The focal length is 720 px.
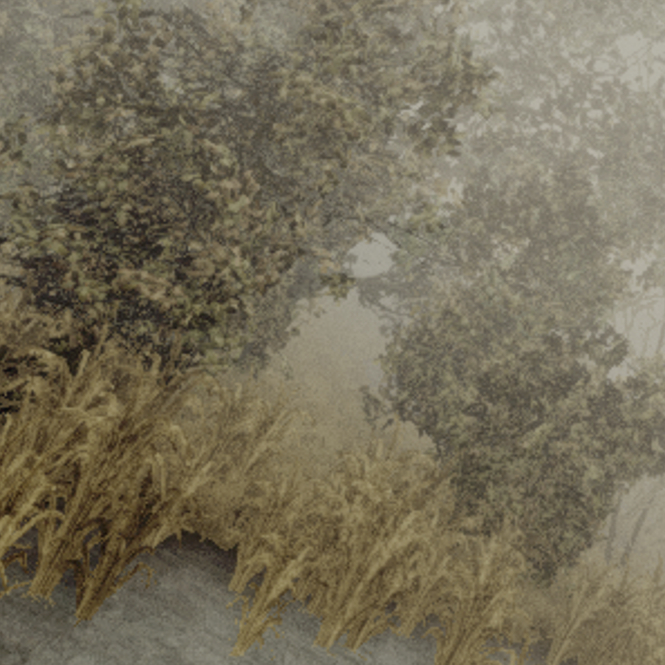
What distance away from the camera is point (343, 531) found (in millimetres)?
8425

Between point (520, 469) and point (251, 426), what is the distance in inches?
152

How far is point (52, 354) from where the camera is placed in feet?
22.9

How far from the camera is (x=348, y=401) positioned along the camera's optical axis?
55.7 ft

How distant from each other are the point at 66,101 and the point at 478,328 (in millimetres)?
7055

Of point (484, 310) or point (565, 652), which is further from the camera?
point (484, 310)

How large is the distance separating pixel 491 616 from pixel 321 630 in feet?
5.79

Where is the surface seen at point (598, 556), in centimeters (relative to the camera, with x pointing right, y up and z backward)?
(539, -438, -1469)

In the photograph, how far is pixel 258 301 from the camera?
12261 mm

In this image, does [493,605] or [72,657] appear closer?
[72,657]

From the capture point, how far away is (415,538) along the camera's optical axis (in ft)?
26.0

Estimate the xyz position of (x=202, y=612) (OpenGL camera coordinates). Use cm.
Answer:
(-120, -264, -767)

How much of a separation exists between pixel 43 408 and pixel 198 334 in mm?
1808

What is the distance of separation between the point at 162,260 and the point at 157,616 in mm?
3341

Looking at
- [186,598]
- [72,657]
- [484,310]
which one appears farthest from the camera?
[484,310]

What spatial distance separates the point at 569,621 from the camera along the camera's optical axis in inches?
398

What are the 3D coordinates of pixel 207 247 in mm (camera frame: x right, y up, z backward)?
(-1331, 969, -7944)

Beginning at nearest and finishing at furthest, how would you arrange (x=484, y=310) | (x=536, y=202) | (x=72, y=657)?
(x=72, y=657), (x=536, y=202), (x=484, y=310)

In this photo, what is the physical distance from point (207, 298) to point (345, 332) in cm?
2146

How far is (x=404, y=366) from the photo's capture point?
12785 millimetres

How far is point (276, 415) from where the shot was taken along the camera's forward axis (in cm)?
946

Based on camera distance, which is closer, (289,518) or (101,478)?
(101,478)

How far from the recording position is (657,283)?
43.0ft
